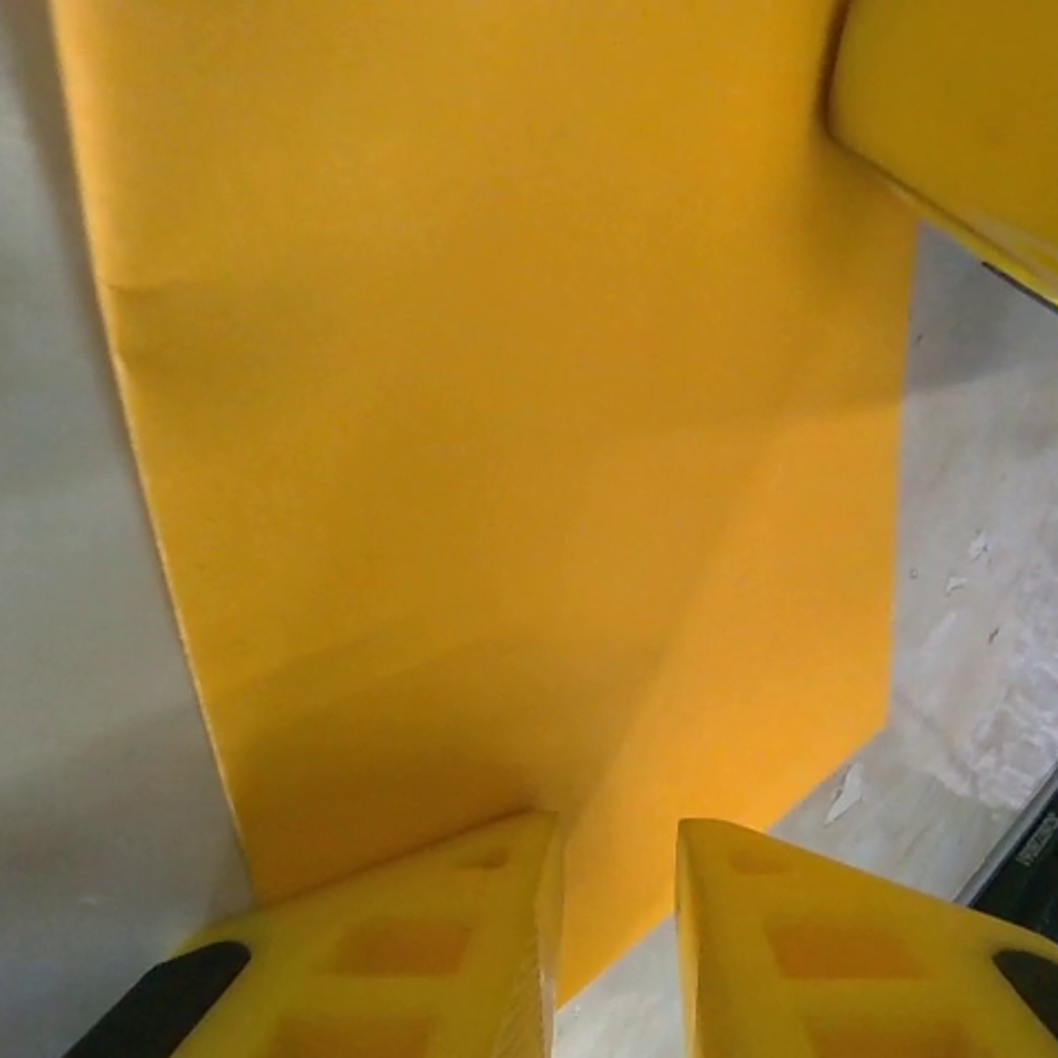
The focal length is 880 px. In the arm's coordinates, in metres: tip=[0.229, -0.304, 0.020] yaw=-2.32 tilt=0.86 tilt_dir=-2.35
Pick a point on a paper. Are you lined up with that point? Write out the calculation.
Paper: at (514, 401)
Where the gripper would land, going straight down: (569, 827)
Error right in the picture ≈ -0.005 m
Error up in the picture ≈ 0.051 m
Picture right, in the arm's axes = (cos(yaw), sin(yaw)) = (cos(-2.32), sin(-2.32)) = (-0.681, -0.732)
Picture up, in the arm's axes = (-sin(yaw), cos(yaw)) = (0.732, -0.681)
Move = error right × picture right + error up × picture up = -0.005 × (-0.681, -0.732) + 0.051 × (0.732, -0.681) = (0.041, -0.031) m
Goal = tip + move = (0.229, -0.304) + (0.041, -0.031) = (0.270, -0.335) m
Length of the move = √(0.041² + (-0.031)²) = 0.051 m
Lined up (within 0.02 m)? 0.051 ≥ 0.02, so no
